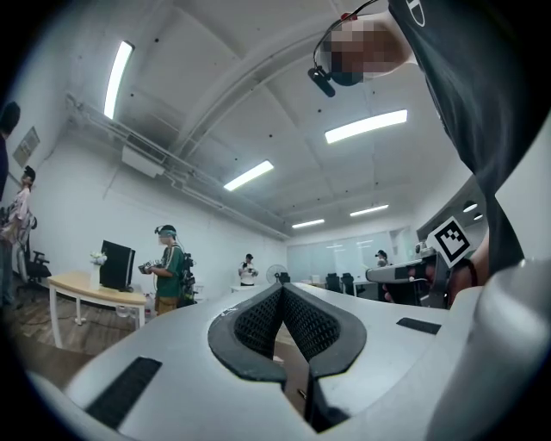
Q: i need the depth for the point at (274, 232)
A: 5.03 metres.
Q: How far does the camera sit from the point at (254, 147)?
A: 2.70 metres.
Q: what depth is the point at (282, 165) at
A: 3.26 metres.
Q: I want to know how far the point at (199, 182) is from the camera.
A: 3.23 metres.
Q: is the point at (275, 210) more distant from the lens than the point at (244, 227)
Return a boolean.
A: True
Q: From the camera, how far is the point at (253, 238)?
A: 4.70 metres.
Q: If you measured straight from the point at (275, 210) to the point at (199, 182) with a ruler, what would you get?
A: 3.22 metres.
